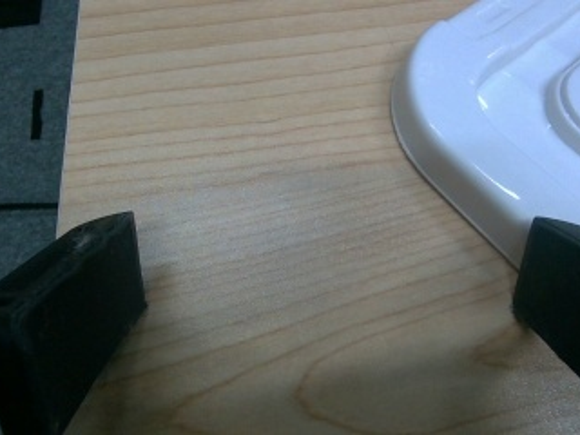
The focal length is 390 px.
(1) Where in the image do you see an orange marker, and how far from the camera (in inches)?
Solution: I can't see the orange marker here.
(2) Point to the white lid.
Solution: 544,118
